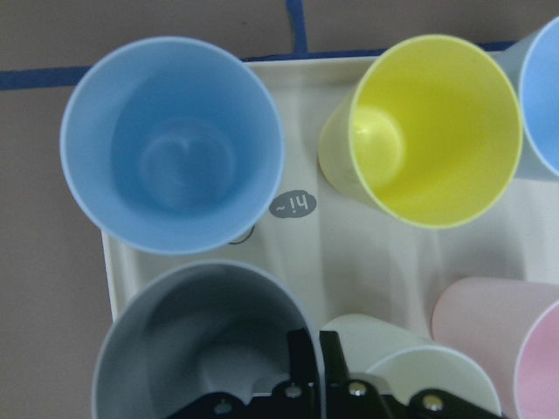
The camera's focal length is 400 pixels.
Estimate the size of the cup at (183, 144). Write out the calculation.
Actual size: about 7.5 cm
Endpoints: (60, 150), (283, 140)
Apparent size = sqrt((283 - 60)^2 + (150 - 140)^2) = 223 px
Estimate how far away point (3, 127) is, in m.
0.205
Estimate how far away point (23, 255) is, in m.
0.209
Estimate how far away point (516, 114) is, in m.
0.163
